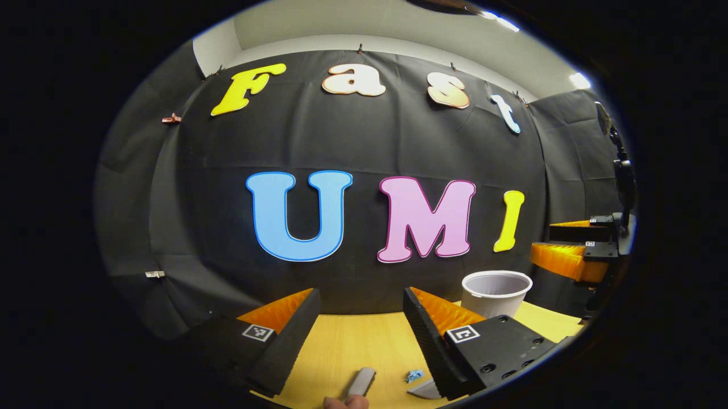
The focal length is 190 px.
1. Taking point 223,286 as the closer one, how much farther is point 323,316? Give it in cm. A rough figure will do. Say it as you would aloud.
Thirteen centimetres
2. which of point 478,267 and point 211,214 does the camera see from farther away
Point 478,267
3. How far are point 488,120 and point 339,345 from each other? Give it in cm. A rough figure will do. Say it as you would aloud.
One hundred ten centimetres
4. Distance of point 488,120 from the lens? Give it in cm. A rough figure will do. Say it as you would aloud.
Fifty-three centimetres
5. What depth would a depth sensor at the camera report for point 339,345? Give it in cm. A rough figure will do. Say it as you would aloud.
Forty-three centimetres
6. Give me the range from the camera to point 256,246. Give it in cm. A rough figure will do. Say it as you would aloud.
Forty-eight centimetres
